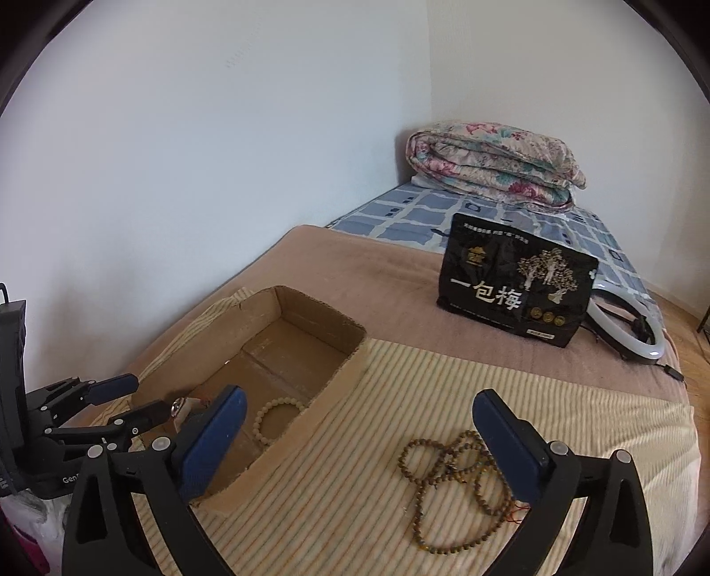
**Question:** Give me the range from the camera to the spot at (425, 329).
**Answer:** 0.387 metres

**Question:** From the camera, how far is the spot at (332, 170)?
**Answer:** 0.701 metres

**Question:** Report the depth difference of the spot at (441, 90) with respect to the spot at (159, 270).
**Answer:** 0.724 metres

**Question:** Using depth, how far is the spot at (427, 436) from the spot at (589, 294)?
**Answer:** 0.300 metres

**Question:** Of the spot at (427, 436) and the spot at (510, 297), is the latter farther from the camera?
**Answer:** yes

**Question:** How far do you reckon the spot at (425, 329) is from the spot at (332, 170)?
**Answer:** 0.552 metres

